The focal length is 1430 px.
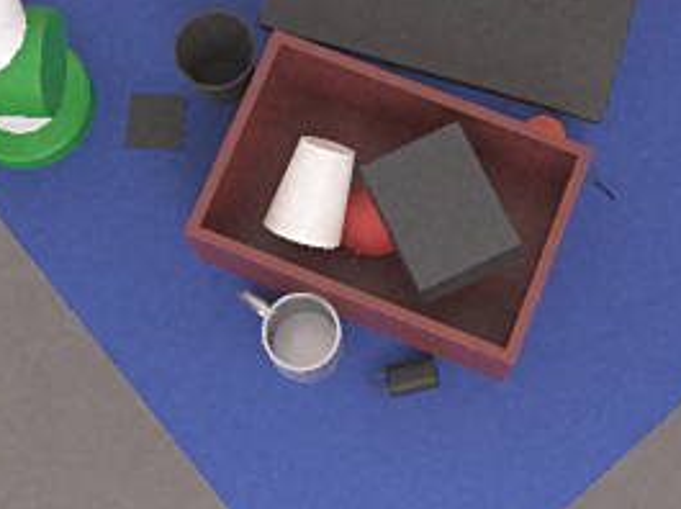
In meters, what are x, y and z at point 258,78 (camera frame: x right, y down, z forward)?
(-0.073, -0.155, 1.253)

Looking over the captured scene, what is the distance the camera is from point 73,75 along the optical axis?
4.423 feet

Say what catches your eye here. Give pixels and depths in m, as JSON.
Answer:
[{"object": "cup", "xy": [217, 55], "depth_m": 1.381}, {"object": "charger", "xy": [409, 376], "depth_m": 1.296}, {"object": "mug", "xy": [299, 335], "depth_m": 1.324}, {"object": "box", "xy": [440, 212], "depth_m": 1.203}]

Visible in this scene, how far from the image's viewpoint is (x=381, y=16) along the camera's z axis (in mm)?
1375

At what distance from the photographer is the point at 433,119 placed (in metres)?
1.298

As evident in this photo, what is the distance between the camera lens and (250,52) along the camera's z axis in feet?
4.376

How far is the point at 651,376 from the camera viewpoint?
1312mm

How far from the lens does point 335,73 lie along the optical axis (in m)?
1.281

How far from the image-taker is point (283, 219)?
1248 millimetres

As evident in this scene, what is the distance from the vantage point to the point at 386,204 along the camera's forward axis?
120.9cm
